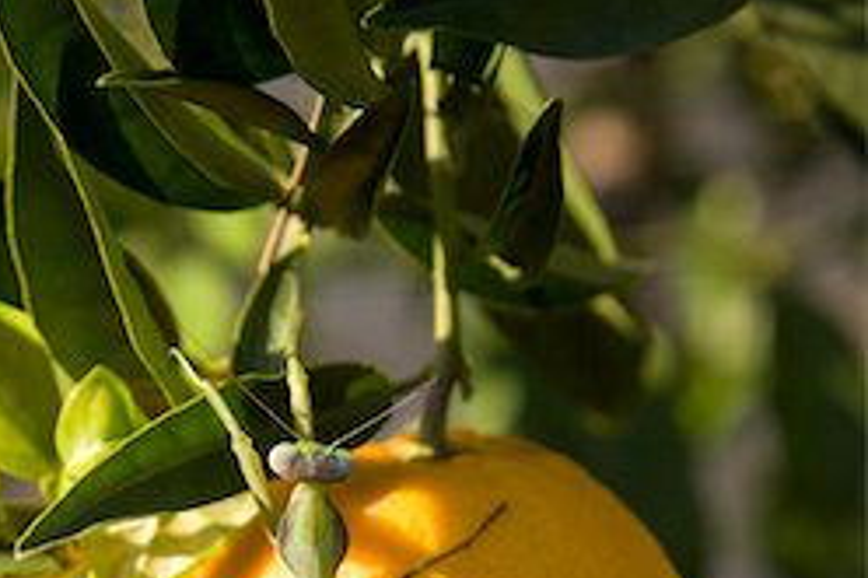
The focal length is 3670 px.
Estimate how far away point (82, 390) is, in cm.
50.4
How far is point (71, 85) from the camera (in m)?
0.50
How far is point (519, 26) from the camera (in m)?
0.46
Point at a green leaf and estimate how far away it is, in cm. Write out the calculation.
Position in the image: (201, 453)
Edges: (22, 537), (379, 376)
Apparent span = sqrt((379 - 22)**2 + (537 - 376)**2) = 392 px
Physical span ~ 5.0 cm
Distance from the camera = focal length * physical span / apparent span = 3670 * 5.0 / 392 = 46.8 cm
